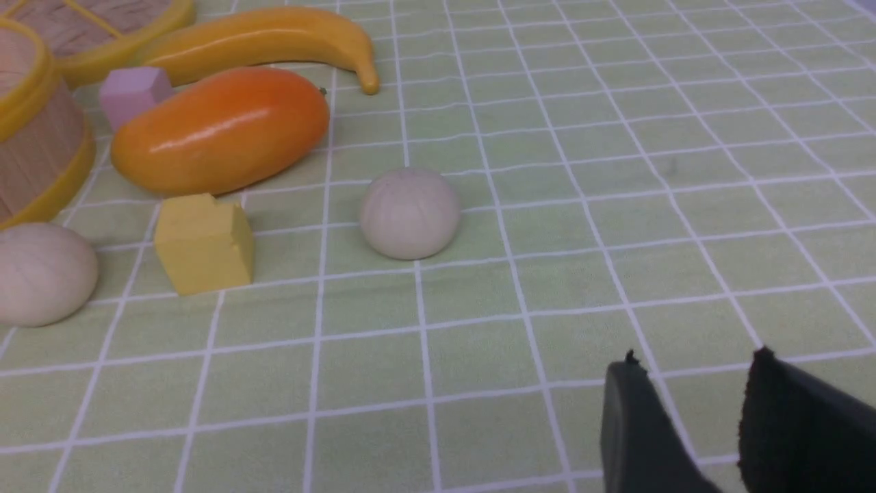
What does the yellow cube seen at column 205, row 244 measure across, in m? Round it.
0.04m
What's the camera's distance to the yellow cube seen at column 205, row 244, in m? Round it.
0.29m
